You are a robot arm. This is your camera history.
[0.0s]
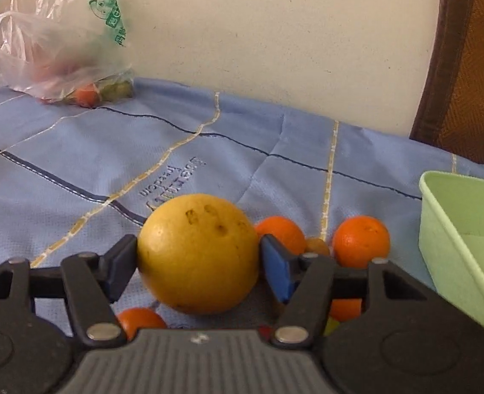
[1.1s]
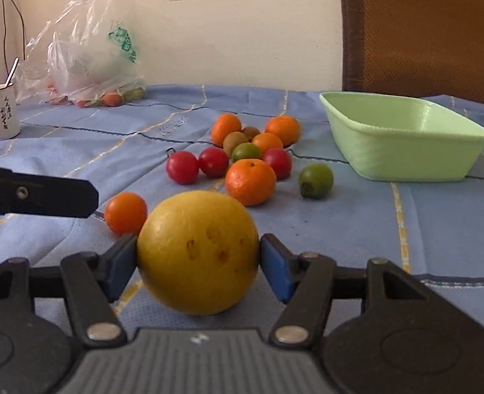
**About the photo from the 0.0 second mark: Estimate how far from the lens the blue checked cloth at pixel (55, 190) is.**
230 mm

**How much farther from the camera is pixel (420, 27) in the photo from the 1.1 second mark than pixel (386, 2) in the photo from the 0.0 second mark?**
111 mm

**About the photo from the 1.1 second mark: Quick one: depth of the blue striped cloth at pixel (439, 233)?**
209 mm

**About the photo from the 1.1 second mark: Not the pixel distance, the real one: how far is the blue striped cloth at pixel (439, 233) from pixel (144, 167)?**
279 mm

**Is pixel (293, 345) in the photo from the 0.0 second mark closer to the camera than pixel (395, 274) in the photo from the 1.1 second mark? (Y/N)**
Y

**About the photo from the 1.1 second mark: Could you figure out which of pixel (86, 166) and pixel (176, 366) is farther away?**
Pixel (86, 166)

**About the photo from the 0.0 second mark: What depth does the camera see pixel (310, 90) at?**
391 mm

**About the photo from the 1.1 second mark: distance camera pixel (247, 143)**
300 mm

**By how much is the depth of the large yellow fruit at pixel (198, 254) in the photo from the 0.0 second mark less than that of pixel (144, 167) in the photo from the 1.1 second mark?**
193 mm

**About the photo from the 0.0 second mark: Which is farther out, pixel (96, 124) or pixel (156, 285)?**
Pixel (96, 124)

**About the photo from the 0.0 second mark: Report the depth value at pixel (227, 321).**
166 mm

